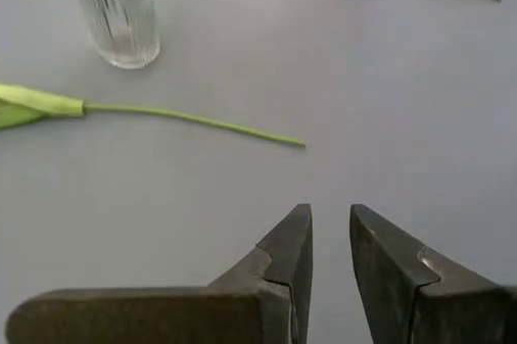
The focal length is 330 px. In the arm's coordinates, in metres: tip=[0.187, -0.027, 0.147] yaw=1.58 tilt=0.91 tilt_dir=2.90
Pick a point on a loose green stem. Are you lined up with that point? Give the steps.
Loose green stem: at (190, 117)
Spot straight below the gripper: (252, 291)
Error right in the picture ~ -0.064 m
Error up in the picture ~ 0.137 m
Picture right, in the arm's axes = (cos(yaw), sin(yaw)) = (cos(1.58), sin(1.58)) = (-0.009, 1.000)
Picture up, in the arm's axes = (-sin(yaw), cos(yaw)) = (-1.000, -0.009)
Move = error right * picture right + error up * picture up = -0.064 * (-0.009, 1.000) + 0.137 * (-1.000, -0.009) = (-0.136, -0.065) m
Goal = tip + move = (0.187, -0.027) + (-0.136, -0.065) = (0.051, -0.092) m
Distance to move = sqrt((-0.136)**2 + (-0.065)**2) = 0.151 m
Lined up (within 0.02 m)? 0.151 >= 0.02, so no
